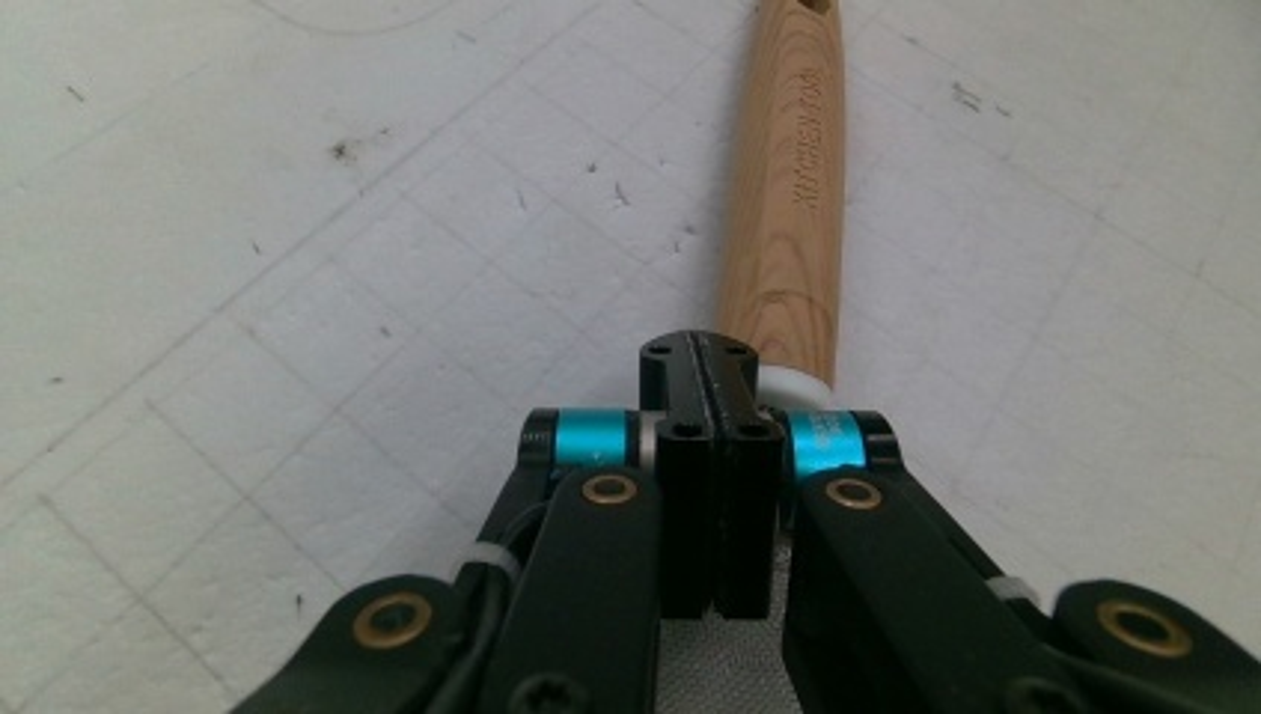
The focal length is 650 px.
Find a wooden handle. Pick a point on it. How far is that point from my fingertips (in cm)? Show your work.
Where the fingertips would meet: at (689, 394), depth ≈ 11.2 cm
Wooden handle: at (780, 263), depth ≈ 10.6 cm
Ahead = object depth - fingertip depth = 10.6 - 11.2 = -0.6 cm
Right of the fingertips ≈ 1.4 cm
Down from the fingertips ≈ -2.2 cm
Total distance = √(ahead² + right² + down²) = √((-0.6)² + 1.4² + (-2.2)²) = 2.7 cm
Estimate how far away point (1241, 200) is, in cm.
14.9
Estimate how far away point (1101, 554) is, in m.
0.109
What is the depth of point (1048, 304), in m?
0.131
